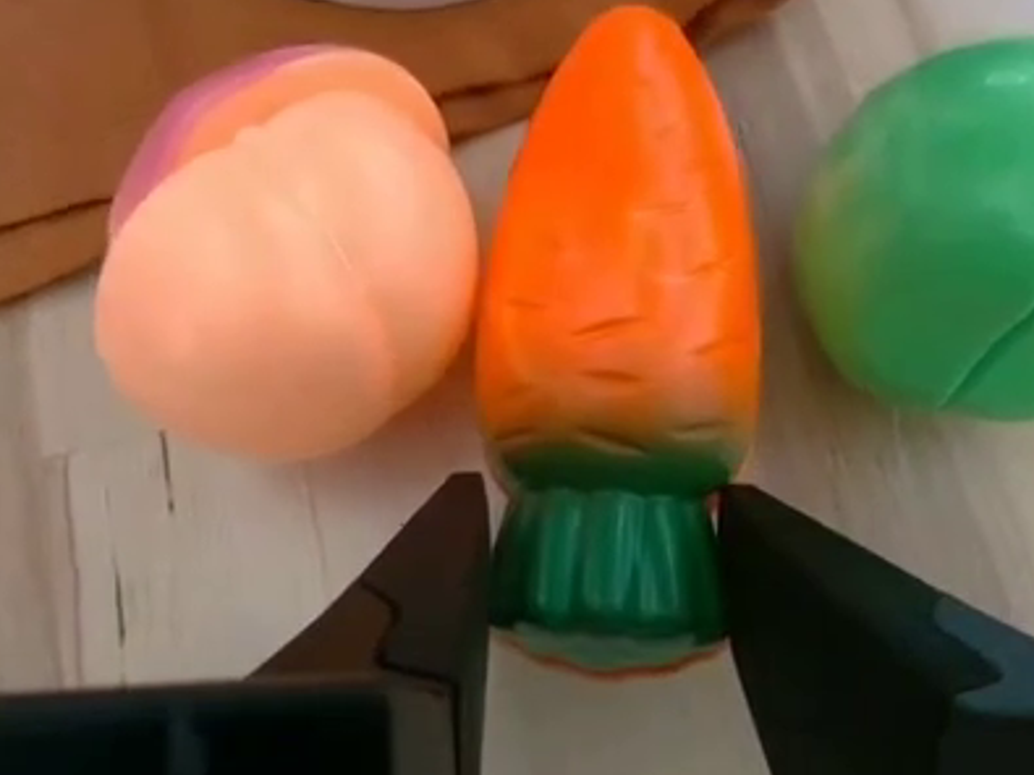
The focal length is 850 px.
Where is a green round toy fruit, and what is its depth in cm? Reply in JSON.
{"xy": [1014, 229], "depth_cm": 9.3}
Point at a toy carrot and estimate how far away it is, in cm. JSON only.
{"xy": [613, 315], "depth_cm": 9.9}
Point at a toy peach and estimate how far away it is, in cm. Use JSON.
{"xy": [291, 252], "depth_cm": 9.6}
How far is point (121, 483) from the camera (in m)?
0.135
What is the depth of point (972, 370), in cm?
10.4
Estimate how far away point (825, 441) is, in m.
0.130
